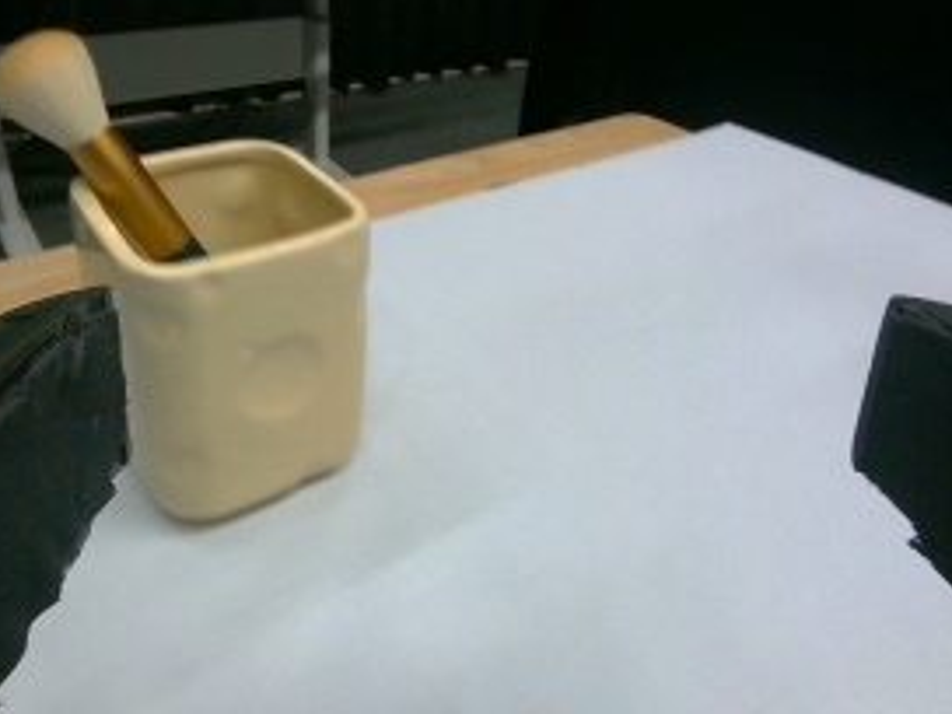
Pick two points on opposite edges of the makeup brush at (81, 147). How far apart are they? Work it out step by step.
Actual span: about 7.1 cm
Edges: (21, 38), (135, 243)
Span in the image = sqrt((135 - 21)^2 + (243 - 38)^2) = 235 px
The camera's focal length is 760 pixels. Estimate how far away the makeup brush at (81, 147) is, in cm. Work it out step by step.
Depth = focal length * actual span / span in the image = 760 * 7.1 / 235 = 23.0 cm
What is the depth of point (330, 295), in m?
0.248
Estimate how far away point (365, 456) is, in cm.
31.3
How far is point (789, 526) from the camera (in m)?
0.298
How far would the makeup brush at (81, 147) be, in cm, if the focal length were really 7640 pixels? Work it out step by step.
Depth = focal length * actual span / span in the image = 7640 * 7.1 / 235 = 230.8 cm
